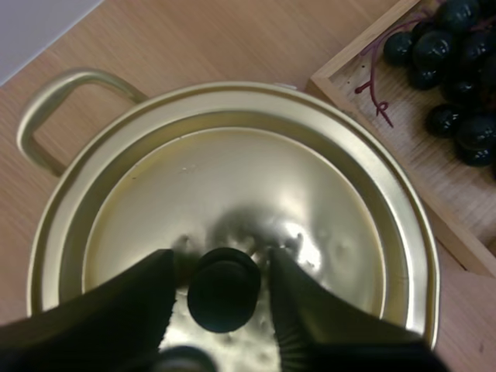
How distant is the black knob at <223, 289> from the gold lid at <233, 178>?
Approx. 5.1 centimetres
